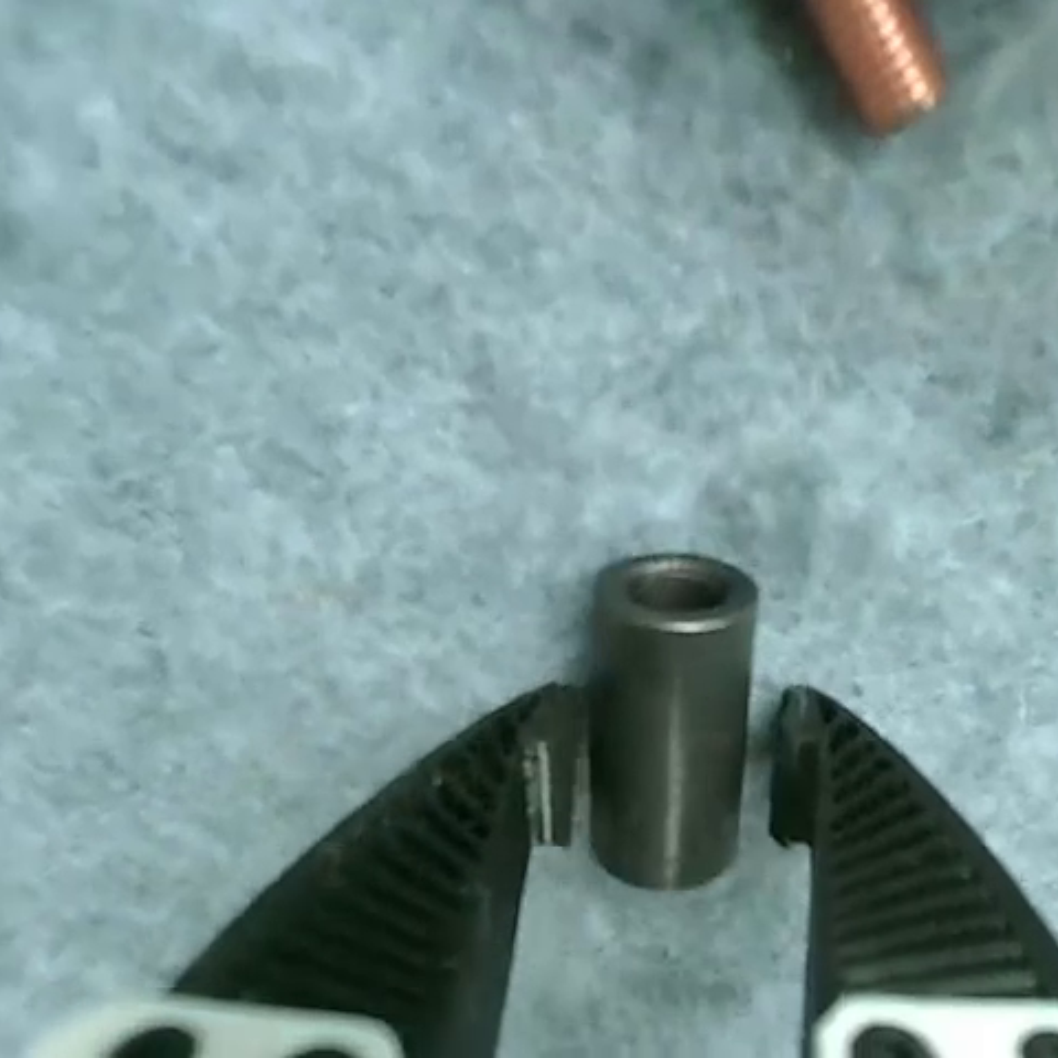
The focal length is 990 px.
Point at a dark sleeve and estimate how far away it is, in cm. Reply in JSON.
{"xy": [671, 684], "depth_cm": 10.1}
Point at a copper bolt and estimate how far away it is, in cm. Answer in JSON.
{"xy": [862, 56], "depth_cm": 8.8}
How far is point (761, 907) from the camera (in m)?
0.13
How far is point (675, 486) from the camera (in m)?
0.11
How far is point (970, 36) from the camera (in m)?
0.09
